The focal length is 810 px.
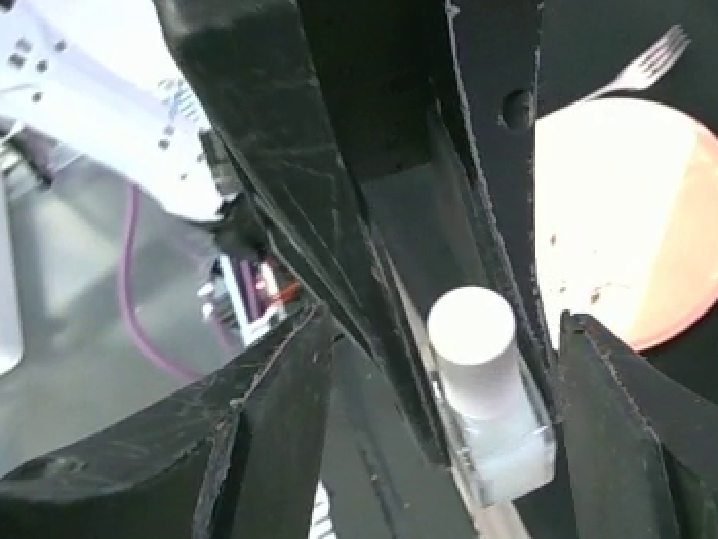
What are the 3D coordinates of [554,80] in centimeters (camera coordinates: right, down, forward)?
(16.7, -16.1, 66.5)

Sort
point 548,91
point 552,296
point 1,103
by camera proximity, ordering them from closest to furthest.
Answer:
point 1,103 < point 552,296 < point 548,91

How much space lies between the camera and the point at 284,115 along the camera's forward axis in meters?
0.151

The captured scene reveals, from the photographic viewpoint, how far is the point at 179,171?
1.867ft

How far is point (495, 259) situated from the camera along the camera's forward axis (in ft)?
0.584

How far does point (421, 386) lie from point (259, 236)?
437mm

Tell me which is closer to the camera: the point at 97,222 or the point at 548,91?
the point at 548,91

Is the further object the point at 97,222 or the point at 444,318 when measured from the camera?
the point at 97,222

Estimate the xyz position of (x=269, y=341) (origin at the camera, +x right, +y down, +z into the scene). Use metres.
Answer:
(-0.013, 0.011, 0.125)

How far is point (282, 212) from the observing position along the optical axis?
0.163m

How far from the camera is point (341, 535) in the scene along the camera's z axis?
24.71 inches

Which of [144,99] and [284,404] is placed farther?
[144,99]

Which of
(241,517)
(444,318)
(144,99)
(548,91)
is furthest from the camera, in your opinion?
(548,91)

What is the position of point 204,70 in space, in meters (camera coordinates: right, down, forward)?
(-0.026, -0.034, 0.138)

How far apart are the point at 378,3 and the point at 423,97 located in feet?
0.121

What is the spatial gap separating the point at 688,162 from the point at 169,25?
528mm

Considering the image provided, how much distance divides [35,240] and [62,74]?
0.433m

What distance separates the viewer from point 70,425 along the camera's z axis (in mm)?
788

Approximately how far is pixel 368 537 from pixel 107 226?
0.433m

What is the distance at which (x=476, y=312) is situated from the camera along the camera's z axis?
0.149m

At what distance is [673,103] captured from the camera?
60.7 cm

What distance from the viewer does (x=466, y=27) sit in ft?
0.485

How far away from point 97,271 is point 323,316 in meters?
0.743
